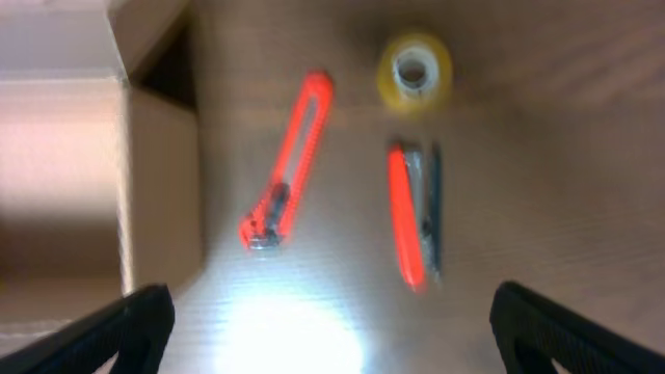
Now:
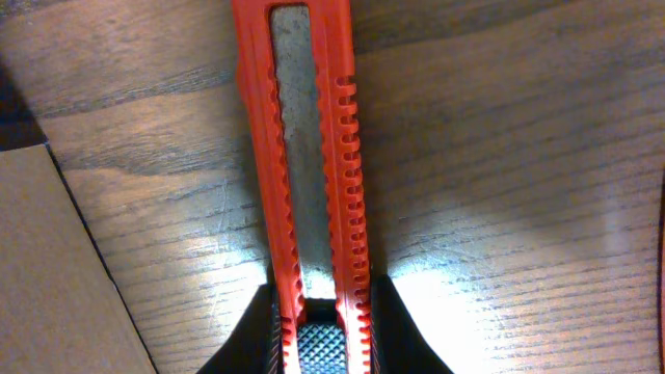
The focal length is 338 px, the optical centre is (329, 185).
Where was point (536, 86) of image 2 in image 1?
[352, 126]
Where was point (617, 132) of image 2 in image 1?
[374, 143]
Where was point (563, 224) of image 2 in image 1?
[360, 171]
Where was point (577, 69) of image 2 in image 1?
[362, 123]
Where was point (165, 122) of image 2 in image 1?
[240, 118]
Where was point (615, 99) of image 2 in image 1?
[372, 133]
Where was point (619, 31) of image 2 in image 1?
[372, 116]
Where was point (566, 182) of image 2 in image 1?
[361, 156]
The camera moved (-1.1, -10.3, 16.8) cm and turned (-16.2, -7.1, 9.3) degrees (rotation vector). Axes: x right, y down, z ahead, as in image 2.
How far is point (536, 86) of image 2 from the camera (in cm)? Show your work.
Same point in image 1: (352, 126)
Lens distortion: small
With the camera's turn undone = (352, 126) rotated by (16.2, 7.1, -9.3) degrees = (380, 11)
Shift in x = 380 − 536 = -156 px
Pixels from centre = 380 − 329 = 51 px
Depth = (focal length × move right − pixels from centre × move ahead) ÷ shift = (338 × (-1.1) − 51 × 16.8) ÷ (-156) = (-371.8 − 856.8) ÷ (-156) = -1228.6 ÷ (-156) = 7.9 cm
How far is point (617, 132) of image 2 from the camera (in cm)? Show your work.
Same point in image 1: (374, 143)
Lens distortion: small
With the camera's turn undone = (374, 143) rotated by (16.2, 7.1, -9.3) degrees = (407, 26)
Shift in x = 407 − 617 = -210 px
Pixels from centre = 407 − 329 = 78 px
Depth = (focal length × move right − pixels from centre × move ahead) ÷ shift = (338 × (-1.1) − 78 × 16.8) ÷ (-210) = (-371.8 − 1310.4) ÷ (-210) = -1682.2 ÷ (-210) = 8.0 cm
